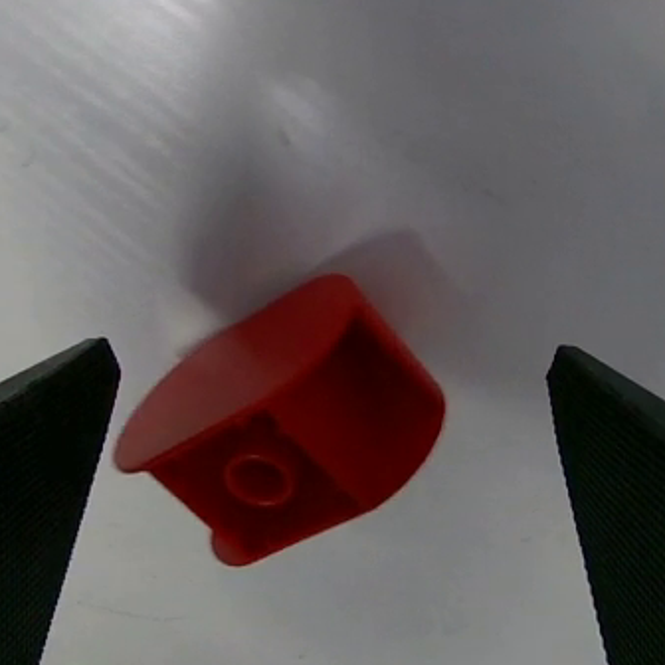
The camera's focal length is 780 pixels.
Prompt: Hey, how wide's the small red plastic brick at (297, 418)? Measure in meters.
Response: roughly 0.052 meters

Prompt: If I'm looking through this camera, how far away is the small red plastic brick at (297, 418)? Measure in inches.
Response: roughly 5.3 inches

